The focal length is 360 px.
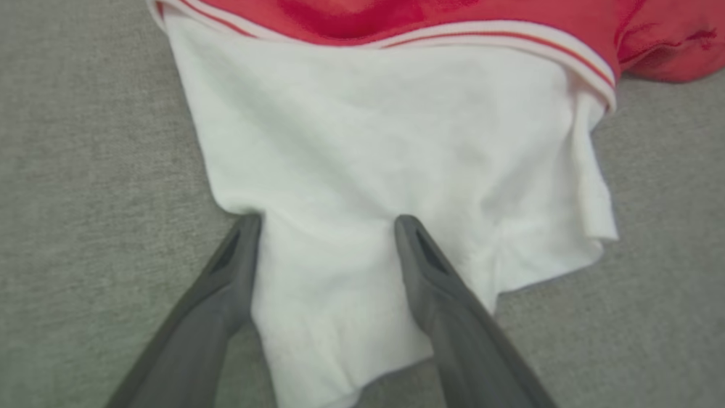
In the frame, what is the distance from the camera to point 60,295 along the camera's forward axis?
86 mm

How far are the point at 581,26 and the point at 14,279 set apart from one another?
0.18m

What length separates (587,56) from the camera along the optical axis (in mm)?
114

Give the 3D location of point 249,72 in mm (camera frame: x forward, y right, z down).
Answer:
(102, -33, -39)

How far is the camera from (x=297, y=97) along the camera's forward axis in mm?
102

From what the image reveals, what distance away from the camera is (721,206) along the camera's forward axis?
0.439 ft

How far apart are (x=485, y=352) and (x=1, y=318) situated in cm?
11.5

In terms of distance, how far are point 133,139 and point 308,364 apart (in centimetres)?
8.8

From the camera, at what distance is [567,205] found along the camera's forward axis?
0.342 ft

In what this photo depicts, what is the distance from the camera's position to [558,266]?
0.10m

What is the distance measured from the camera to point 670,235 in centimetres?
12.4

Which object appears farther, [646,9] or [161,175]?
[646,9]

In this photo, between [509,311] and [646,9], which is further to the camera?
[646,9]

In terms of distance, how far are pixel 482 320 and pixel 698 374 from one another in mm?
85

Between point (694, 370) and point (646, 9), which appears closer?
point (694, 370)

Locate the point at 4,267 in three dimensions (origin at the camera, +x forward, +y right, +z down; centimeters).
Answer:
(8.6, -9.6, 1.7)

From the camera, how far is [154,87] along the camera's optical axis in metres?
0.12
